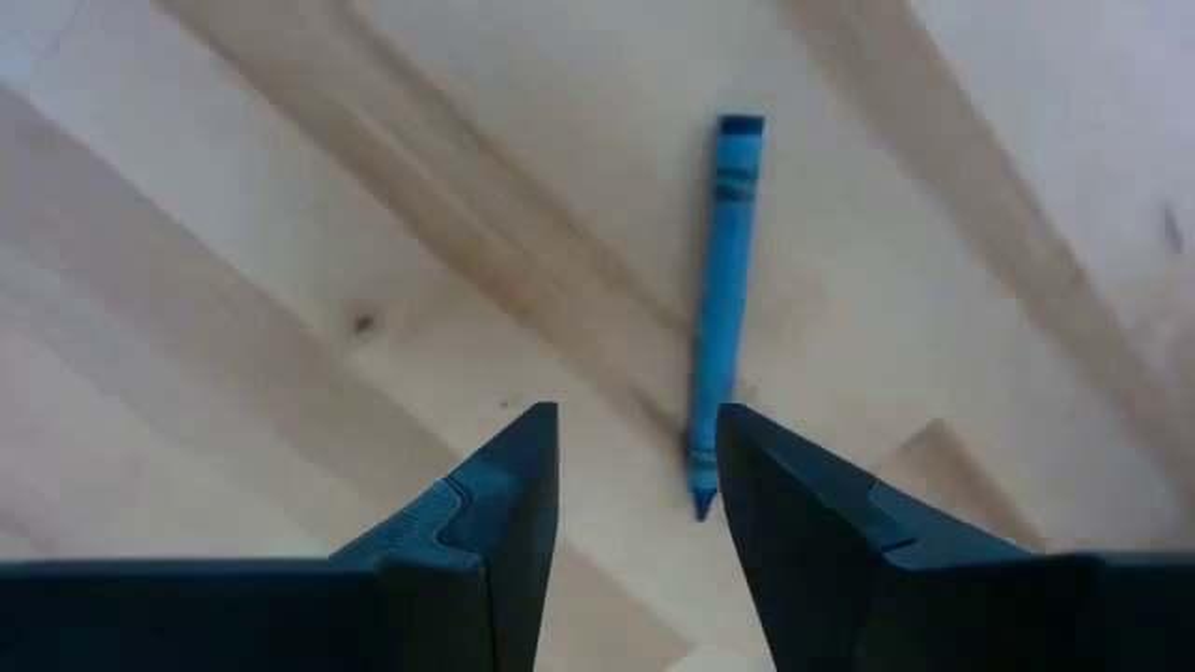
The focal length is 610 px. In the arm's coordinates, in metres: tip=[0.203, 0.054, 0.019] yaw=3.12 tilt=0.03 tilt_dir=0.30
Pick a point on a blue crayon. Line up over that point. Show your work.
Blue crayon: pixel (719, 303)
Going straight down, the gripper lands at: (650, 370)
Error right in the image ≈ 0.014 m
Error up in the image ≈ 0.015 m
Image right, in the arm's axes = (cos(yaw), sin(yaw)) = (cos(3.12), sin(3.12)) = (-1.000, 0.022)
Image up, in the arm's axes = (-sin(yaw), cos(yaw)) = (-0.022, -1.000)
Move = error right × image right + error up × image up = 0.014 × (-1.000, 0.022) + 0.015 × (-0.022, -1.000) = (-0.014, -0.015) m
New position = tip + move = (0.203, 0.054) + (-0.014, -0.015) = (0.189, 0.039) m
Length of the move = √((-0.014)² + (-0.015)²) = 0.021 m
Lined up before moving (within 0.02 m)? 0.021 ≥ 0.02, so no
